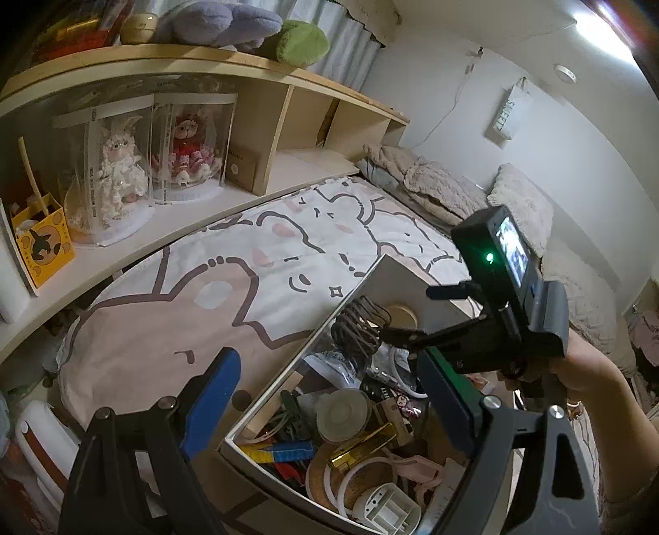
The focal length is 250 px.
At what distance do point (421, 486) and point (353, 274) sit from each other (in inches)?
14.43

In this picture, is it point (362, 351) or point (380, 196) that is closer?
point (362, 351)

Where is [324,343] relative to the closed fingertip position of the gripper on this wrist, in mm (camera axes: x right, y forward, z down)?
(-3, 167, 38)

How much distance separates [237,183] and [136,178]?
0.239 metres

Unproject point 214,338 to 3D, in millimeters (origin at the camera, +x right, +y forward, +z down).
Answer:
(-131, 272, 65)

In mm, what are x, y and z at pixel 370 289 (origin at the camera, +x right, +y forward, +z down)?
(65, 372, 10)

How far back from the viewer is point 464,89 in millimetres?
860

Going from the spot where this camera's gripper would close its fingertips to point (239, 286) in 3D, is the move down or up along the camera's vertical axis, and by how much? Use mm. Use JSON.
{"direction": "up", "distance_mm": 30}

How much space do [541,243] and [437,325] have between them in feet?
3.167

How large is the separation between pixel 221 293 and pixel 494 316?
30.9 cm

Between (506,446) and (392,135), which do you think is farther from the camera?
(392,135)

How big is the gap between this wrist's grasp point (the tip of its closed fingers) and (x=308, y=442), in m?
0.132

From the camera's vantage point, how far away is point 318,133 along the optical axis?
976 mm

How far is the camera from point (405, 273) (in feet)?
1.129

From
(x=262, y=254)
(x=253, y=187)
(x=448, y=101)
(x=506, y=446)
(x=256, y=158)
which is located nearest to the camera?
(x=506, y=446)

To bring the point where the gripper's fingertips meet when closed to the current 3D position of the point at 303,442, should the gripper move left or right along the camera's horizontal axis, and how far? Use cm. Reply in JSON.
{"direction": "left", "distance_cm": 2.2}

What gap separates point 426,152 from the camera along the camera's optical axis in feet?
3.773

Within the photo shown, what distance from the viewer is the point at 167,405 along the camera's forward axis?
0.220ft

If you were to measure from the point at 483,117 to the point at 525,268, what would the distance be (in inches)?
50.61

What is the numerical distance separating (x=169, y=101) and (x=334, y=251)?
1.389 ft

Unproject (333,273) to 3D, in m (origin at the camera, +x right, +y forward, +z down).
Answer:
(0.010, 0.442, -0.016)

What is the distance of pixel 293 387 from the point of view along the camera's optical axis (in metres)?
0.245

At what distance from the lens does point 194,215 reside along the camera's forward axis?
15.29 inches

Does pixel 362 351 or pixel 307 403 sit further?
pixel 362 351

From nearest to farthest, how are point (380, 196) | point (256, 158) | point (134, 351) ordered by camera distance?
point (134, 351)
point (256, 158)
point (380, 196)

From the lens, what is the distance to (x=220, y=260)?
0.354 metres

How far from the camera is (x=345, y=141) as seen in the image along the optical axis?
3.249 feet
